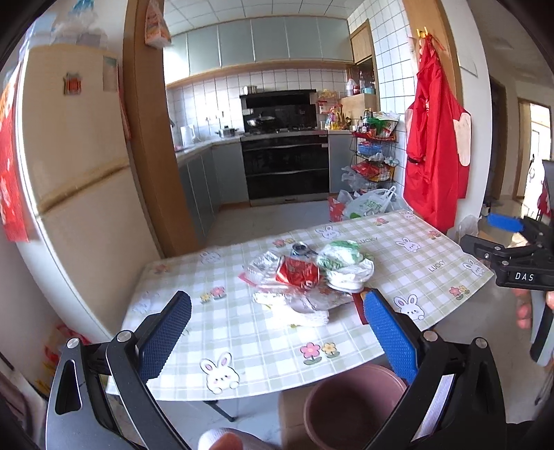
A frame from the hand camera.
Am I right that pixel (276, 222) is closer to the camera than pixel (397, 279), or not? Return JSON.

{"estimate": false}

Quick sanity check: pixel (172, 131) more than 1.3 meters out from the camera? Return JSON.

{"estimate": true}

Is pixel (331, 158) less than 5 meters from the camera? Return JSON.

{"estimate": true}

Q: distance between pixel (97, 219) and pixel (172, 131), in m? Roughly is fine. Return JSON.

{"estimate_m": 2.3}

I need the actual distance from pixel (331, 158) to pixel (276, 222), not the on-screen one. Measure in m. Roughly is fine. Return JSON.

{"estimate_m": 0.9}

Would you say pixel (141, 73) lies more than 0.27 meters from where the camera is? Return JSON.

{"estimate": true}

